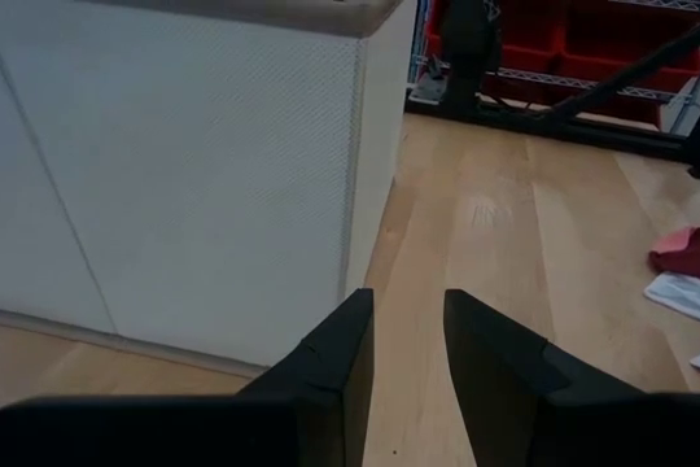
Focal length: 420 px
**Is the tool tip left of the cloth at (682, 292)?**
Yes

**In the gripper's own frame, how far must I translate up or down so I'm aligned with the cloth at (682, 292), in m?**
0.105m down

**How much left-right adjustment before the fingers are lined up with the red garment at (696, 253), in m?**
0.276m right

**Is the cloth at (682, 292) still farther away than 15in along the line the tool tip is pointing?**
No

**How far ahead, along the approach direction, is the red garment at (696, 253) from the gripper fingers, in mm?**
246mm

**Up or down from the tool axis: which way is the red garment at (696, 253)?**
Down

